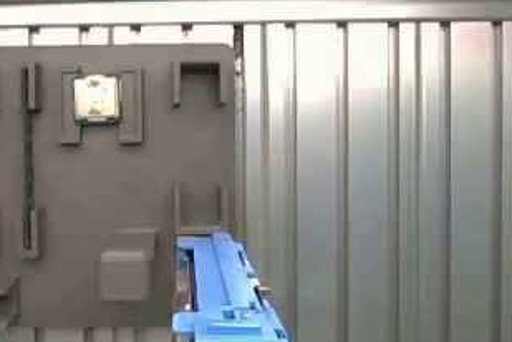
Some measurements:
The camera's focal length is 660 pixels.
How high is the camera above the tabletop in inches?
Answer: 20.2 inches
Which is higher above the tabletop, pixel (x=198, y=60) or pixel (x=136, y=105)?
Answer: Pixel (x=198, y=60)
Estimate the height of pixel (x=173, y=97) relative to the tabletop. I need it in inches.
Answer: 1.0 inches
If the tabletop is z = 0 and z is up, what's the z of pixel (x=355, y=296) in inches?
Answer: 0.0 inches
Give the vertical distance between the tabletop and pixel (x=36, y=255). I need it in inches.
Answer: 1.2 inches
